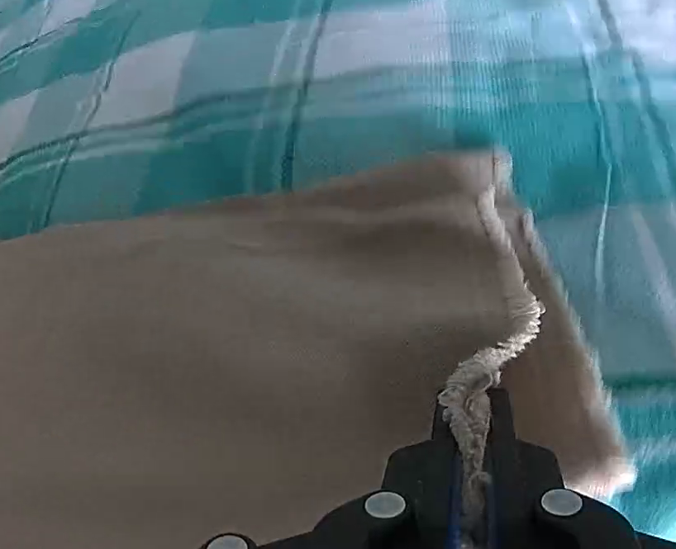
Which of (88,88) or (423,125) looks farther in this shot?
(88,88)

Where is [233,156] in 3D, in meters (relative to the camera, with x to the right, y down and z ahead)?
(-0.055, -0.059, 0.251)

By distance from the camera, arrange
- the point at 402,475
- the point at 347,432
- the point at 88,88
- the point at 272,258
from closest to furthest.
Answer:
1. the point at 402,475
2. the point at 347,432
3. the point at 272,258
4. the point at 88,88

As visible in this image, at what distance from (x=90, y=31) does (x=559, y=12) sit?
1.239ft

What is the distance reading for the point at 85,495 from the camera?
170 mm

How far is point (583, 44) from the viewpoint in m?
0.23

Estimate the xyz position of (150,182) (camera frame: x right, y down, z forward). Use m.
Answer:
(-0.103, -0.048, 0.259)

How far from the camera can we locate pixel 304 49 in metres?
0.27

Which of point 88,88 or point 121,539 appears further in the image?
point 88,88

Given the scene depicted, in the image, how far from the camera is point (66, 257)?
0.23m

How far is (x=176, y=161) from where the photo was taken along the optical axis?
260mm

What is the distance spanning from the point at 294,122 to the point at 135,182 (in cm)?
9.4

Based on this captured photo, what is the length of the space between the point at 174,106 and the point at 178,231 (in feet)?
0.31

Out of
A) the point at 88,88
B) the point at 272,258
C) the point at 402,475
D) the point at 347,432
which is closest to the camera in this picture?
the point at 402,475

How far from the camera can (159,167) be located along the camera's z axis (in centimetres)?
26.2

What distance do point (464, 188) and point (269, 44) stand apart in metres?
0.16

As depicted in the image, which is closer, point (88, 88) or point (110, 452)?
point (110, 452)

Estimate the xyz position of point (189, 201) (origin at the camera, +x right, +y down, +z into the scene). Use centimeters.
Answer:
(-7.5, -3.5, 24.6)

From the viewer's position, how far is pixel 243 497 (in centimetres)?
15.7

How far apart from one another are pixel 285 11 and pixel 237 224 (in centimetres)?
16.2

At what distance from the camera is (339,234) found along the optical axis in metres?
0.20

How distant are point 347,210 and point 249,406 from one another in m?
0.09

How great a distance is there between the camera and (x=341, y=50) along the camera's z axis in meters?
0.26
